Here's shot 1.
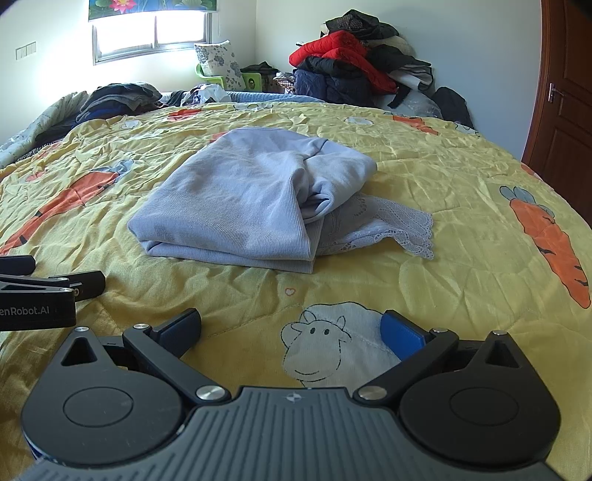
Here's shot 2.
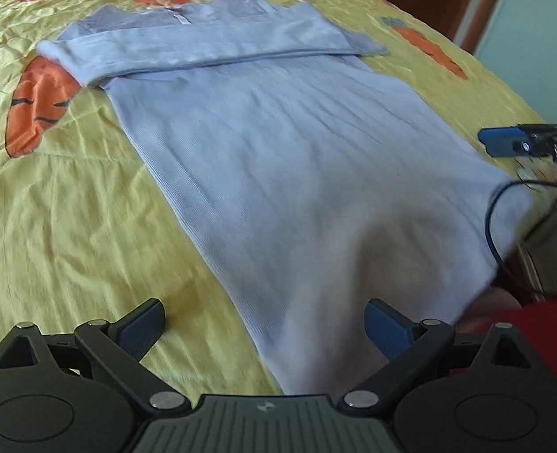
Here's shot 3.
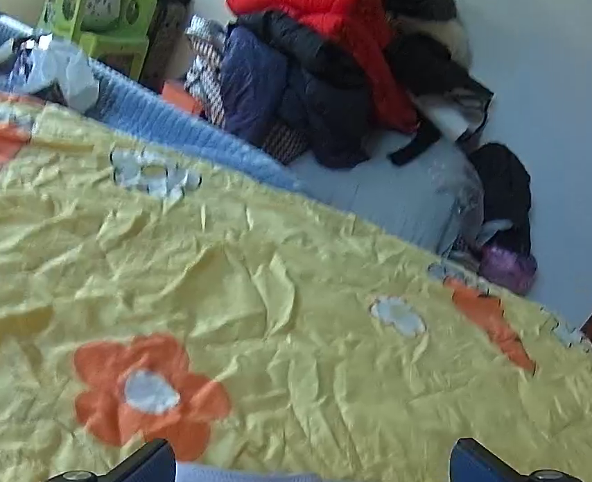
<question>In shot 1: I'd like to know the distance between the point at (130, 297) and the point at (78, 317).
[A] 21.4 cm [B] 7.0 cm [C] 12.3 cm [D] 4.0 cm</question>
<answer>D</answer>
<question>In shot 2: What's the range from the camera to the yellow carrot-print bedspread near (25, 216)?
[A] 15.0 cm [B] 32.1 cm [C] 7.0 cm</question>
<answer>A</answer>
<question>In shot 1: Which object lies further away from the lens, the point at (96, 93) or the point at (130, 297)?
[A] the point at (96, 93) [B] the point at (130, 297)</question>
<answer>A</answer>
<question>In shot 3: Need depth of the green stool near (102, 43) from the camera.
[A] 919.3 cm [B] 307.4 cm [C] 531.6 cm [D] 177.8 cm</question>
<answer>D</answer>
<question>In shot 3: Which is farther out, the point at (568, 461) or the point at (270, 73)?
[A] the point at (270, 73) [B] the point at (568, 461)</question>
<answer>A</answer>
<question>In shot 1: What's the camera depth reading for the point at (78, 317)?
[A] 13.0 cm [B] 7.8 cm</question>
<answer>A</answer>
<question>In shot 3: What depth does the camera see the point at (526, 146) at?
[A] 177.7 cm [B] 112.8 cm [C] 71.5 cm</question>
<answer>A</answer>
